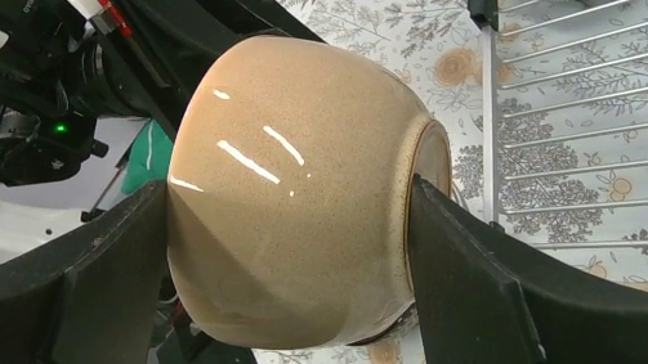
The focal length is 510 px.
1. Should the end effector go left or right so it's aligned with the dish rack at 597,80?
right
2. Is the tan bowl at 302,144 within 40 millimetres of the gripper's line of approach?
yes
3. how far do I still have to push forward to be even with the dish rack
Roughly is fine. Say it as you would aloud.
one hundred eighty-four millimetres
